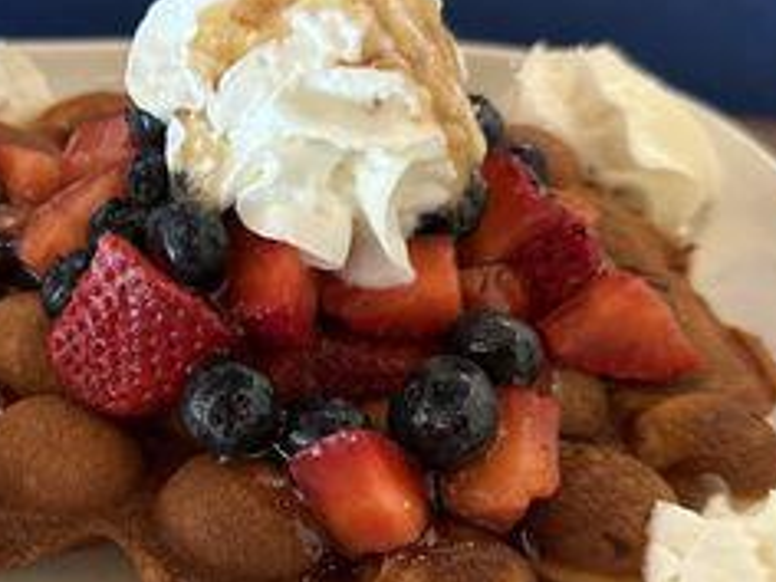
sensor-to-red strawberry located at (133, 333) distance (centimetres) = 44.6
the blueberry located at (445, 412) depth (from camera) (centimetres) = 43.5
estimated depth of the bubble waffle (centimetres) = 43.5
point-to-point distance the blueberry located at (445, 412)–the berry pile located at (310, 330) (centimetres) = 3.5
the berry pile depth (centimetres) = 45.7
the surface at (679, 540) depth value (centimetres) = 43.2
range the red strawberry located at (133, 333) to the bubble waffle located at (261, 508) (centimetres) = 4.0
